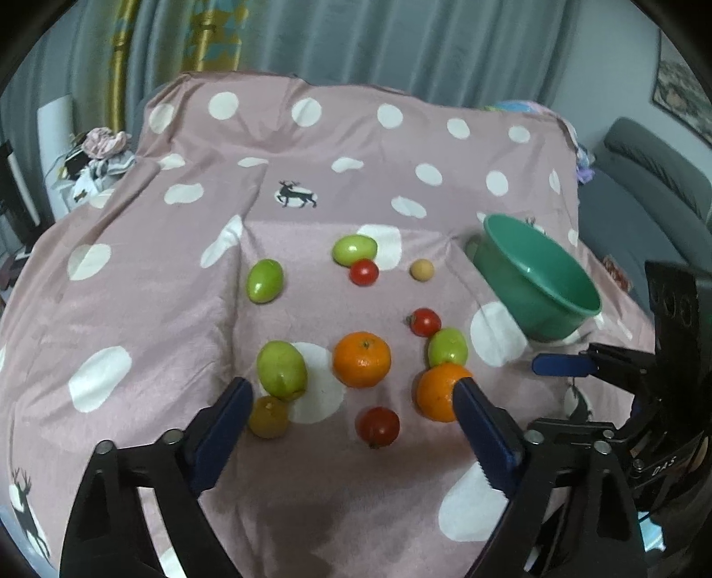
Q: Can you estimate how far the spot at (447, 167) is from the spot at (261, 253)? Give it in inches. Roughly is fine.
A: ~21 inches
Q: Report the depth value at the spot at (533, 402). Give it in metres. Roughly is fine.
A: It's 0.20 metres away.
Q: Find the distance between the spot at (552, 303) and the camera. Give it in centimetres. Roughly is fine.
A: That's 24 centimetres.
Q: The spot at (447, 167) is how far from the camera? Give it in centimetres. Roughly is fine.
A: Roughly 60 centimetres from the viewpoint.
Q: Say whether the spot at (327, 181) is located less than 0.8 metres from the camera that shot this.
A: Yes
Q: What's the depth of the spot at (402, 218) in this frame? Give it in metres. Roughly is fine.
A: I'd say 0.43 metres.
